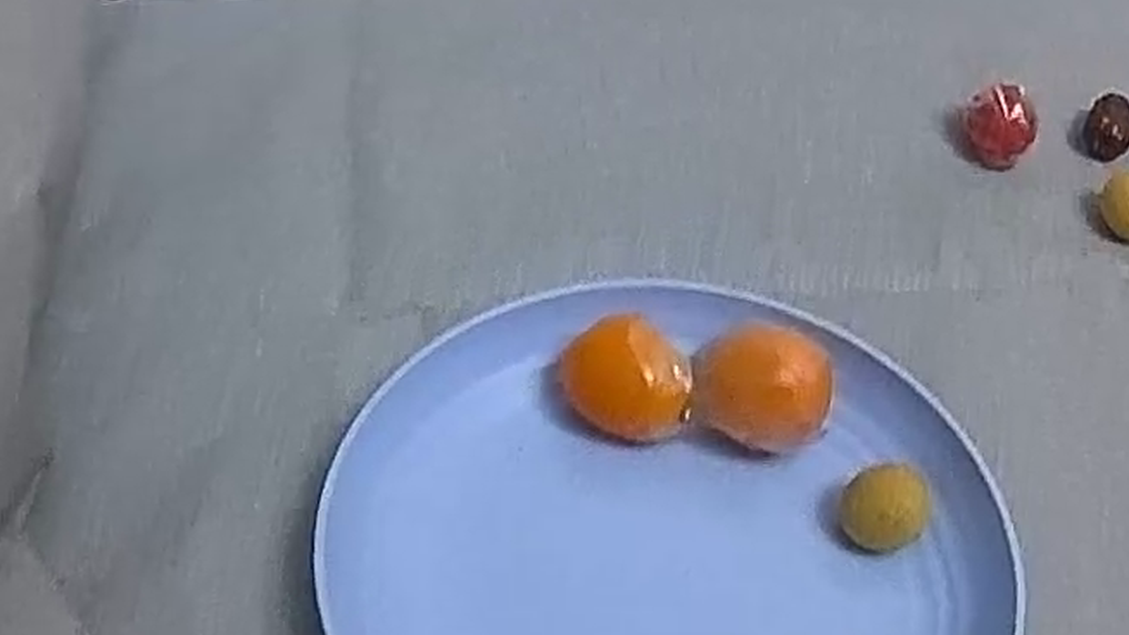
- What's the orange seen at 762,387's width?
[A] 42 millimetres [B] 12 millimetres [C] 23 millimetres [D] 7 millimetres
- [A] 42 millimetres
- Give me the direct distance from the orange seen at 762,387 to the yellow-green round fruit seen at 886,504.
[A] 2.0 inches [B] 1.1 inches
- [A] 2.0 inches
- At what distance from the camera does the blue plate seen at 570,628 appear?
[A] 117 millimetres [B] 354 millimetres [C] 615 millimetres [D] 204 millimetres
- [B] 354 millimetres
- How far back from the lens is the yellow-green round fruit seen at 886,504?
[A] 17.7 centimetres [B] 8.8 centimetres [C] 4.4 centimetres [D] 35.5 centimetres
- [D] 35.5 centimetres
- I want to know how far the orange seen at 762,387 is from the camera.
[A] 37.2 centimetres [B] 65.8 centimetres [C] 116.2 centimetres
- [A] 37.2 centimetres
